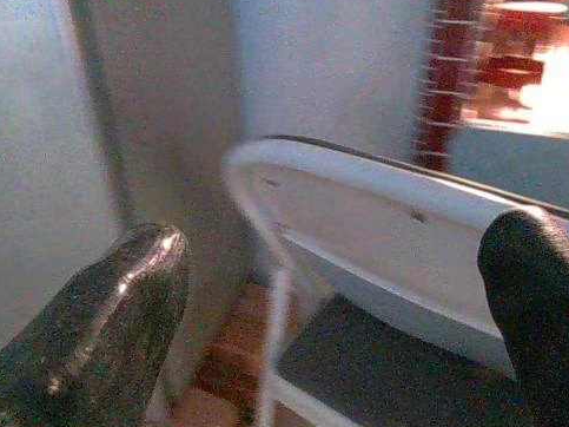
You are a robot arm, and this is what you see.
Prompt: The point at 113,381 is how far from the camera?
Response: 6.7 cm

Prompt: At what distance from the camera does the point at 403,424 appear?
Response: 52.7 cm

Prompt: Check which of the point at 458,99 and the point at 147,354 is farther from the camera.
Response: The point at 458,99

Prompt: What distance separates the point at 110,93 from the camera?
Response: 52.2 cm

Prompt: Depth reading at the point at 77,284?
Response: 7.3 cm

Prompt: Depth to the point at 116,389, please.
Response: 6.8 cm

